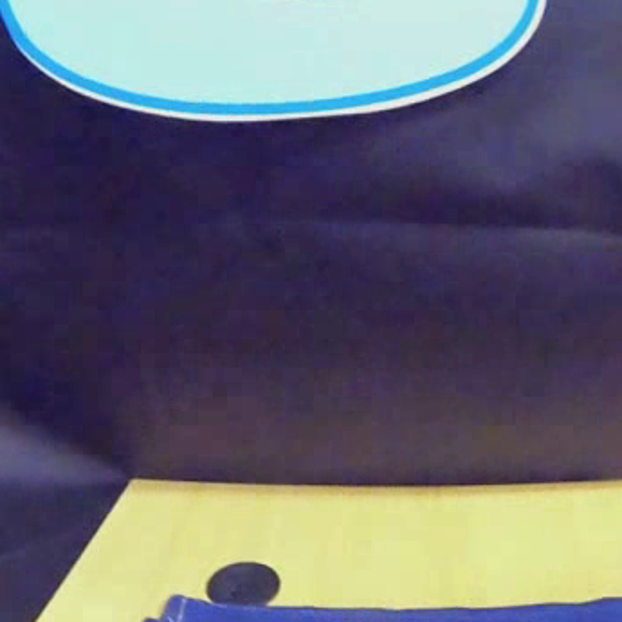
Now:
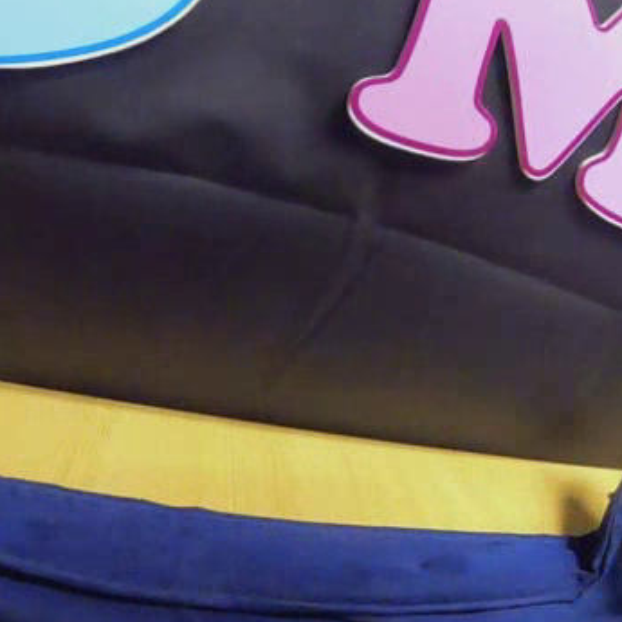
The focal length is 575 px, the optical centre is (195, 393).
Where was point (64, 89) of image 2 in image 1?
[419, 136]
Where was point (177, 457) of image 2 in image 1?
[562, 539]
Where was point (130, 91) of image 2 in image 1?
[497, 131]
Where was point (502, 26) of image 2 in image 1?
out of view
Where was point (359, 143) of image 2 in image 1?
out of view
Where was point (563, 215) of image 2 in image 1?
out of view
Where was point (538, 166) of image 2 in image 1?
out of view
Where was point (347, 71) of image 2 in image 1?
out of view
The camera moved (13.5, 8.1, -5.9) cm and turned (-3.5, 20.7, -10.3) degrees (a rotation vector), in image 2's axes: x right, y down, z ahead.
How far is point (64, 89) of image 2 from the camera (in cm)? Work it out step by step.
Same point in image 1: (419, 136)
Lens distortion: too large to triangulate
Depth: about 33.2 cm
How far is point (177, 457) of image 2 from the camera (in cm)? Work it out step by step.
Same point in image 1: (562, 539)
Lens distortion: too large to triangulate
Depth: about 54.0 cm
